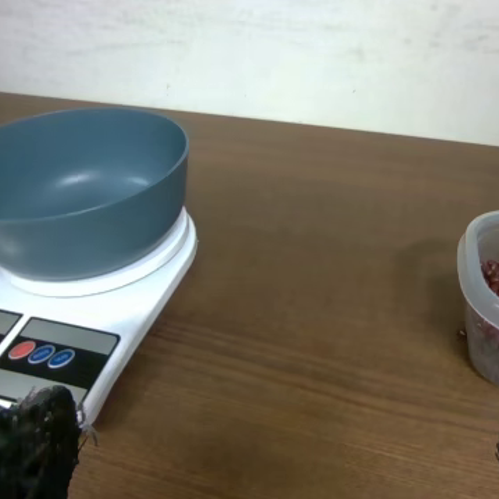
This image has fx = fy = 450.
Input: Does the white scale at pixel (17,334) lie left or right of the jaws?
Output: left
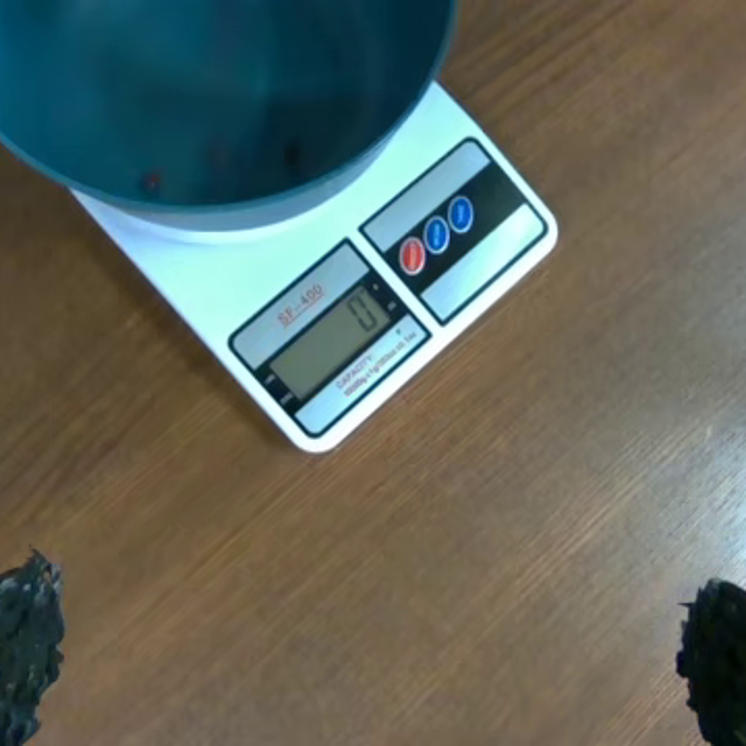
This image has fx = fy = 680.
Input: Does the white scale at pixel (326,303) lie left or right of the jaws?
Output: left
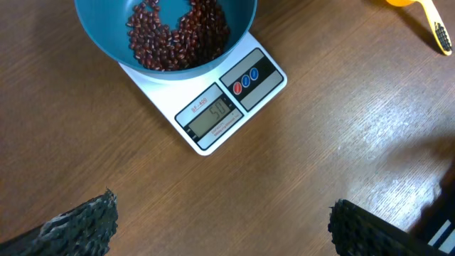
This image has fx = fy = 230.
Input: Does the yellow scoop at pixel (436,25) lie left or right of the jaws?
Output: right
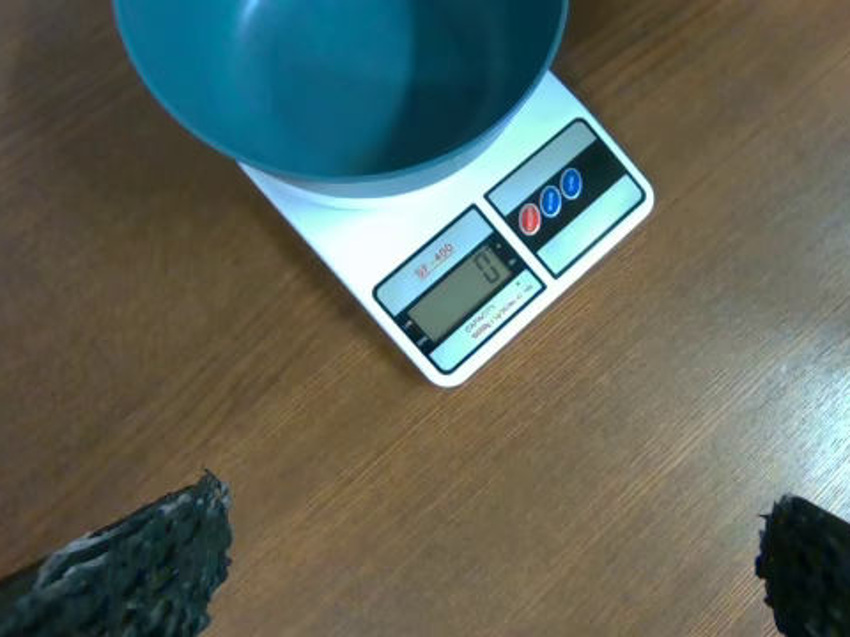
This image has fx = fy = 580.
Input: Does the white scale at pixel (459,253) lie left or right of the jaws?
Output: left
